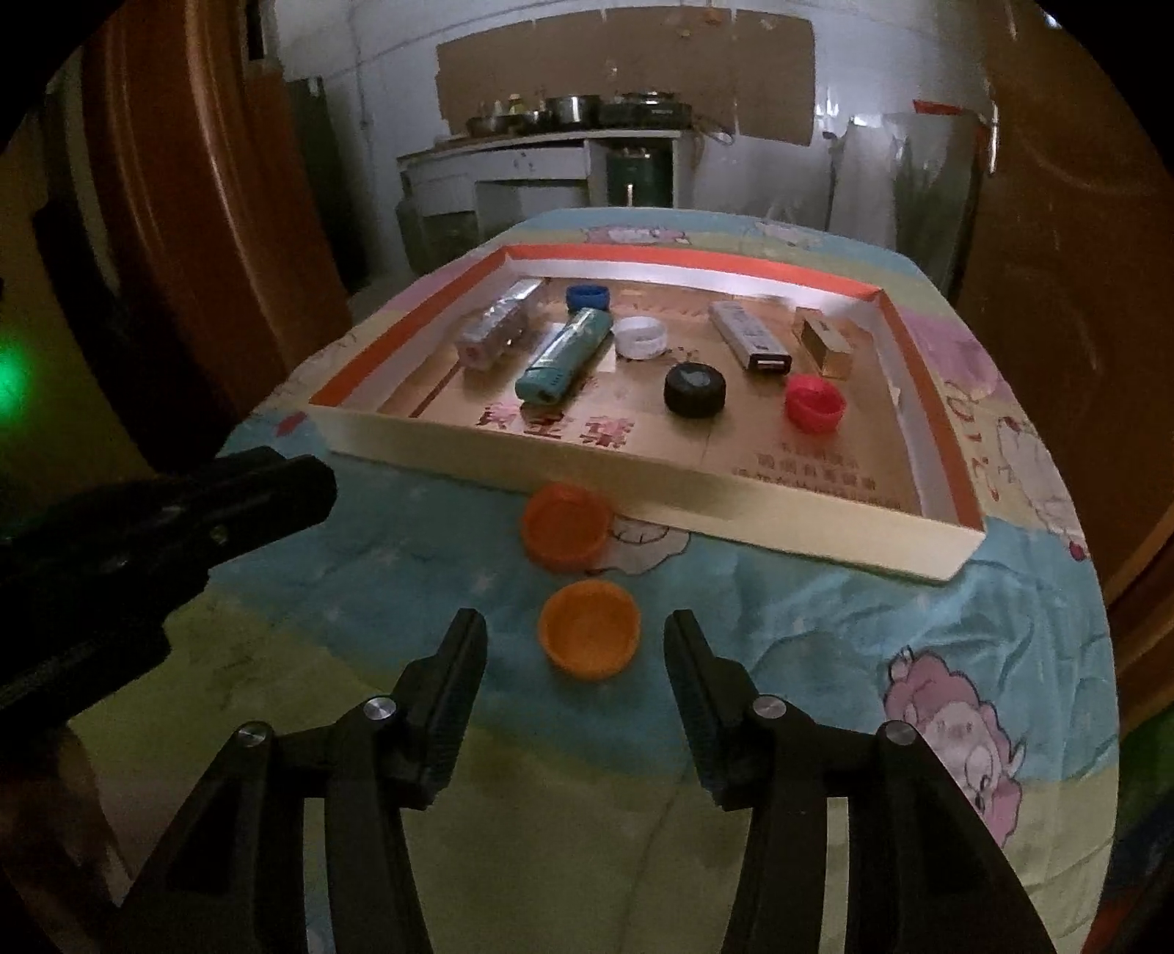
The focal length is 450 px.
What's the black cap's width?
2.9 cm

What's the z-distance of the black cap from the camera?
19.7 cm

